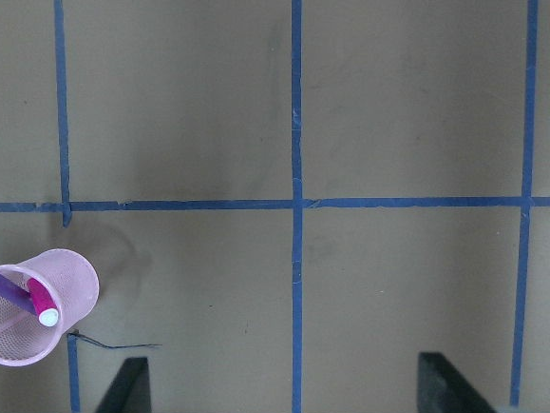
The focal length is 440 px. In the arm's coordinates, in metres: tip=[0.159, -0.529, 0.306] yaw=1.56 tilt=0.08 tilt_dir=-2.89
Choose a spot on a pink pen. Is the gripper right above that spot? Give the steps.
Pink pen: pixel (47, 310)
Spot straight below the gripper: (266, 250)
Error right in the image ≈ -0.191 m
Error up in the image ≈ -0.034 m
Image right, in the arm's axes = (cos(yaw), sin(yaw)) = (cos(1.56), sin(1.56)) = (0.011, 1.000)
Image up, in the arm's axes = (-sin(yaw), cos(yaw)) = (-1.000, 0.011)
Move = error right * image right + error up * image up = -0.191 * (0.011, 1.000) + (-0.034) * (-1.000, 0.011) = (0.032, -0.191) m
Goal = tip + move = (0.159, -0.529) + (0.032, -0.191) = (0.191, -0.720) m
Length of the move = sqrt(0.032^2 + (-0.191)^2) = 0.194 m
Lined up (within 0.02 m)? 0.194 >= 0.02, so no
